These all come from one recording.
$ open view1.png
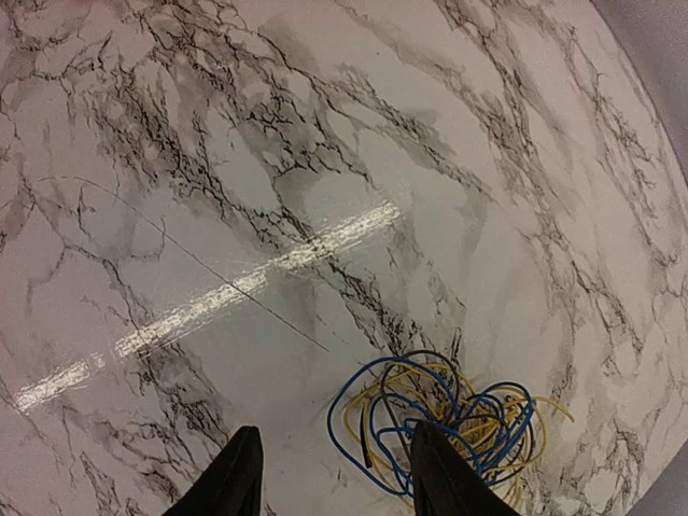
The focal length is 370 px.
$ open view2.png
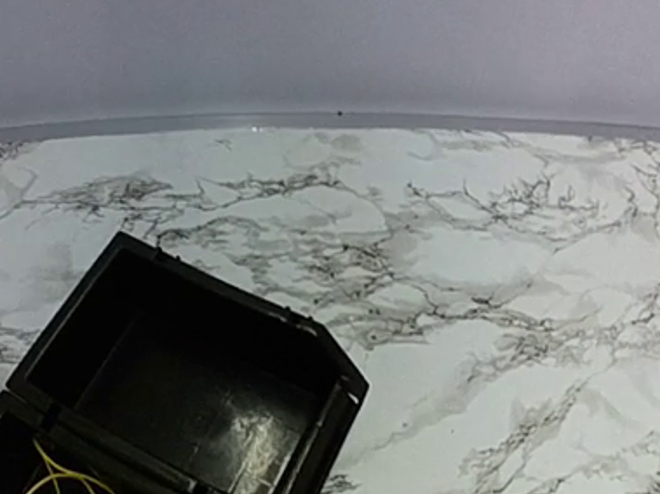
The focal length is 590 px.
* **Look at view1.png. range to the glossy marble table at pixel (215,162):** 20 cm.
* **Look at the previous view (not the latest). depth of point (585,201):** 24 cm.
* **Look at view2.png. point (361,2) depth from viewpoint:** 47 cm.
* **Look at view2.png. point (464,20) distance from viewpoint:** 49 cm.
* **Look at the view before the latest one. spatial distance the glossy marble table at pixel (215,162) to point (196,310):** 8 cm.
